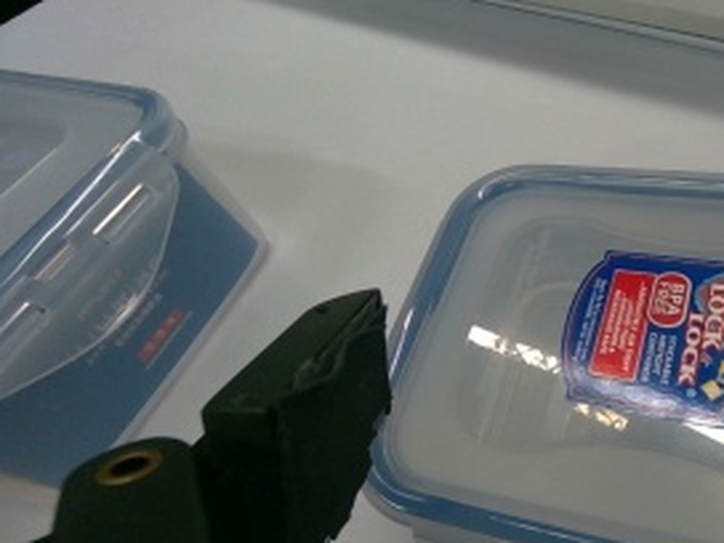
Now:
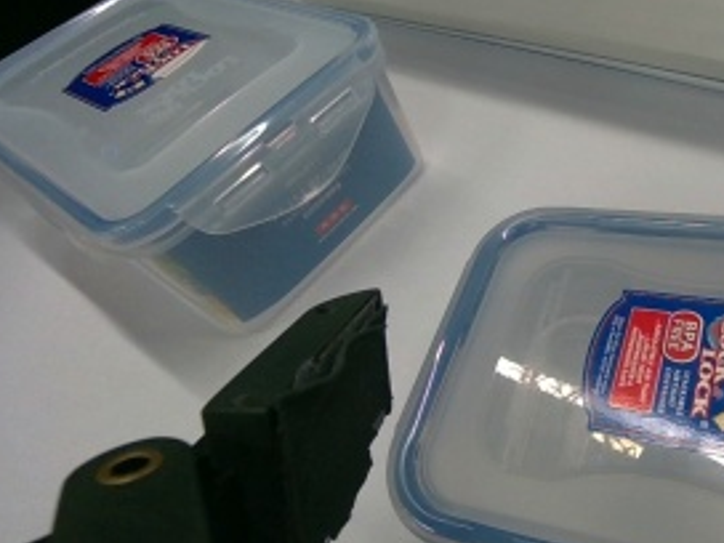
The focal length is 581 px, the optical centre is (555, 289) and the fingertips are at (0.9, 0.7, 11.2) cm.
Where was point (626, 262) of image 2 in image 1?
[610, 222]
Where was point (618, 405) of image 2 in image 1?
[600, 374]
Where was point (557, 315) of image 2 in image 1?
[535, 280]
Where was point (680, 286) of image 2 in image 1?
[665, 246]
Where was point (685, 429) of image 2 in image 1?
[671, 399]
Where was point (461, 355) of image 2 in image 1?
[432, 323]
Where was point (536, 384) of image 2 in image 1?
[512, 353]
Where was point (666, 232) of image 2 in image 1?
[652, 190]
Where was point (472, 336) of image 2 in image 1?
[443, 303]
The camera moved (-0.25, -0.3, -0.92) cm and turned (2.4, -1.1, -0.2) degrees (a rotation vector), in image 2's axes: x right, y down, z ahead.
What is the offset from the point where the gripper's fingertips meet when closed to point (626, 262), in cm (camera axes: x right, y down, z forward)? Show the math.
In image 1: (610, 222)
Lens distortion: small
With the camera's turn undone = (610, 222) rotated by (-2.4, 1.1, 0.2) degrees = (621, 247)
Disparity in y = 247 - 262 = -15 px
Pixels from centre = 247 - 289 = -42 px
Depth = (focal length * move down - pixels from centre * move ahead) / disparity = (581 * (-0.3) - (-42) * (-0.92)) / (-15) = (-174.3 - 38.64) / (-15) = -212.94 / (-15) = 14.2 cm
Right of the camera = (x - centre x) * depth / focal length = (626 - 555) * 14.2 / 581 = 1.7 cm
Down from the camera = (y - centre y) * depth / focal length = (262 - 289) * 14.2 / 581 = -0.7 cm
From the fingertips = (right, down, depth) - fingertips = (1.7, -0.7, 14.2) - (0.9, 0.7, 11.2) = (0.8, -1.4, 3.0) cm
Between the fingers? no
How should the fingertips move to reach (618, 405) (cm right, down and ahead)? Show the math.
In image 1: (600, 374)
Lens distortion: small
With the camera's turn undone = (600, 374) rotated by (-2.4, 1.1, 0.2) degrees = (611, 399)
Disparity in x = 611 - 618 = -7 px, too small to triangulate
Depth by eye ≈ 12.4 cm
Right of the camera = (x - centre x) * depth / focal length = (618 - 555) * 12.4 / 581 = 1.3 cm
Down from the camera = (y - centre y) * depth / focal length = (405 - 289) * 12.4 / 581 = 2.5 cm
From the fingertips = (right, down, depth) - fingertips = (1.3, 2.5, 12.4) - (0.9, 0.7, 11.2) = (0.4, 1.8, 1.2) cm
Between the fingers? no
